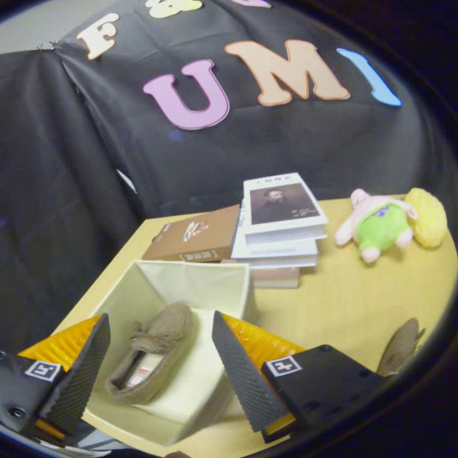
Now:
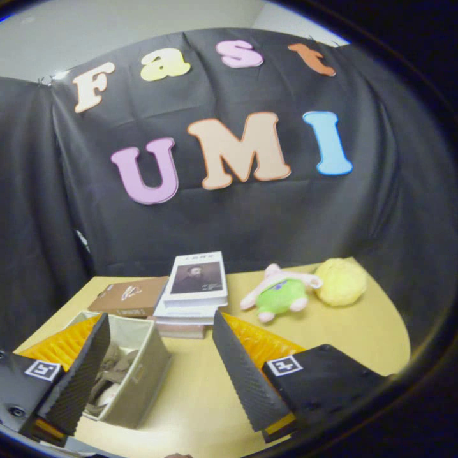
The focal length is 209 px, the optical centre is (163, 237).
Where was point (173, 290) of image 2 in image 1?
[254, 220]
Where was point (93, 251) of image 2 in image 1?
[140, 191]
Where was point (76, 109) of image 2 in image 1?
[90, 56]
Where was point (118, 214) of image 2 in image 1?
[163, 146]
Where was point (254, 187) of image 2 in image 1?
[317, 106]
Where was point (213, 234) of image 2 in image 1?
[279, 158]
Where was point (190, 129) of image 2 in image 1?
[228, 49]
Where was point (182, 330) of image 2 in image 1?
[269, 276]
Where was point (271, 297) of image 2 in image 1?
[374, 227]
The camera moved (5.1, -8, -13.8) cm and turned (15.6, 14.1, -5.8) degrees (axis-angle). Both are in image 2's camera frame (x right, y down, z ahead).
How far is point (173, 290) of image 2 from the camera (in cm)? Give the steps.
Match in image 1: (254, 220)
Lens distortion: too large to triangulate
Depth by eye ≈ 56.2 cm
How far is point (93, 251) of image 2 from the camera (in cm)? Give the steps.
Match in image 1: (140, 191)
Lens distortion: too large to triangulate
Depth by eye ≈ 111.0 cm
